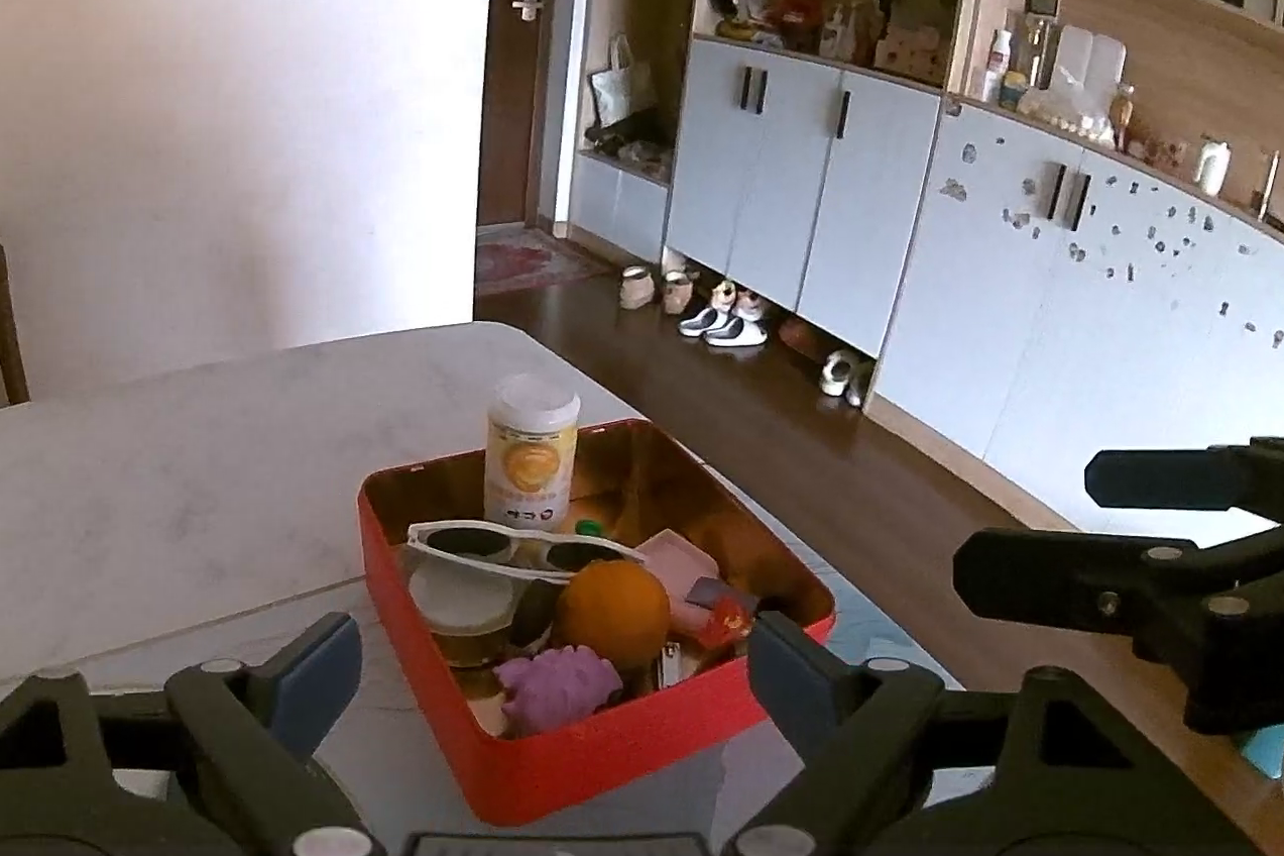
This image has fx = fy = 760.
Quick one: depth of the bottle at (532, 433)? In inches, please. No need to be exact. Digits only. 14
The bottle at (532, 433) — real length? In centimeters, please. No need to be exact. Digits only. 8
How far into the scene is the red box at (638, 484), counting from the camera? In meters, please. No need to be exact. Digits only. 0.48
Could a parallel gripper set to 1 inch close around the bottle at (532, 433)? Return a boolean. false
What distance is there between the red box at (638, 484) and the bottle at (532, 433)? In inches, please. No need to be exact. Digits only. 6
